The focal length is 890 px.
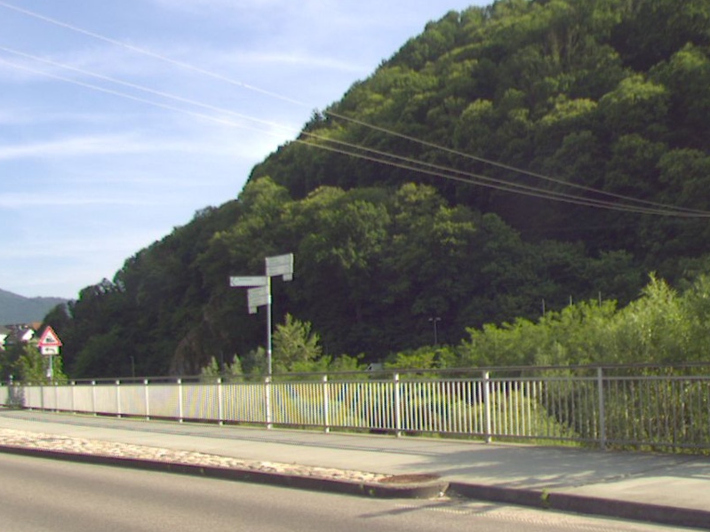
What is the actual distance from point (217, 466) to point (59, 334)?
25.3m

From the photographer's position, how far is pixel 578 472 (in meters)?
9.67

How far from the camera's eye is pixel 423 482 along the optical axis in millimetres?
10071

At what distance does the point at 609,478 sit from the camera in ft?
29.3

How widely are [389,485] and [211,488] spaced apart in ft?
7.86

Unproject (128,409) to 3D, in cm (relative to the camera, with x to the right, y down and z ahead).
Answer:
(-664, 420, 2696)

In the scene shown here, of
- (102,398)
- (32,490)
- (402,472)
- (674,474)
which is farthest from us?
(102,398)

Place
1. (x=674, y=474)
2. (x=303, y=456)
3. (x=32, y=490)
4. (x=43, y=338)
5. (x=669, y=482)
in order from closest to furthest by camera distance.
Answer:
(x=669, y=482) → (x=674, y=474) → (x=32, y=490) → (x=303, y=456) → (x=43, y=338)

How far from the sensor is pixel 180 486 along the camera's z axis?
458 inches

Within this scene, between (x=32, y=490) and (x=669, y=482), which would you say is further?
(x=32, y=490)

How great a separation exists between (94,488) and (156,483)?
78 cm

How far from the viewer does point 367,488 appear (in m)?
10.4

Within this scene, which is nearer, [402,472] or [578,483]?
[578,483]

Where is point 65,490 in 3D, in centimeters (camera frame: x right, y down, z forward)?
(-360, 276, 1140)

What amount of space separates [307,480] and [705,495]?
5.41m

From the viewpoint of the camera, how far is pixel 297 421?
61.6 feet

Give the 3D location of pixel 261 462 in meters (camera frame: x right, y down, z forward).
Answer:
(-1.32, 2.75, 12.76)

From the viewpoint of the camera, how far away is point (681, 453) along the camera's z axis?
10.5m

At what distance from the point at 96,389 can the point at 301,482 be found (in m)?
19.7

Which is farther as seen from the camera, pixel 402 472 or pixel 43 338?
pixel 43 338

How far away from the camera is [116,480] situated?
12355 millimetres

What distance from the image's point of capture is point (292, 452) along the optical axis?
46.4 feet

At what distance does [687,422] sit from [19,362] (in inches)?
1455
